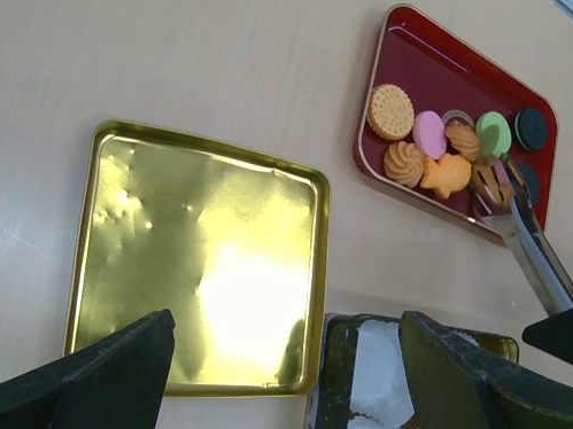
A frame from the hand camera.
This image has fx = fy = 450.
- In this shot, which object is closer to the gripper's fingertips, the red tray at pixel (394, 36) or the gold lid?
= gold lid
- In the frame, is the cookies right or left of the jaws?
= right
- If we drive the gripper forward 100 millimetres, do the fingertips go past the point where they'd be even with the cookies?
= No
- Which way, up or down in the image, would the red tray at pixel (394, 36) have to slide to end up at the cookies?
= down
